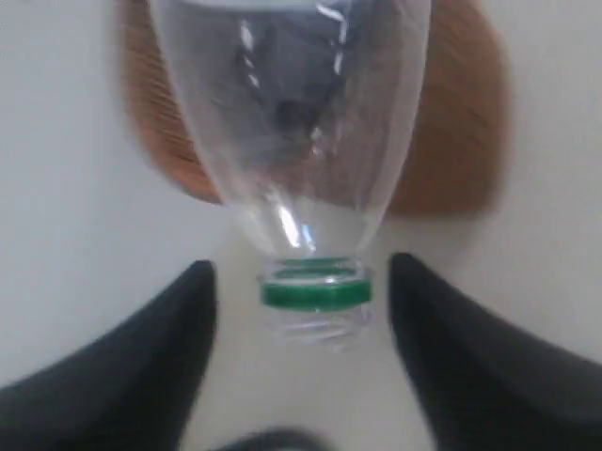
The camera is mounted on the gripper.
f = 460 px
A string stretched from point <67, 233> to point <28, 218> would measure 30 millimeters.
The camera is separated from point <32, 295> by 355 millimeters.
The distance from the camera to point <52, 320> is 358 millimeters.
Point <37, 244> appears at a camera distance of 346 millimeters.
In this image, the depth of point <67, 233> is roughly 342 millimeters.
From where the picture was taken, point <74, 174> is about 331 millimeters away.
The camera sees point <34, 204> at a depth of 339 millimeters.
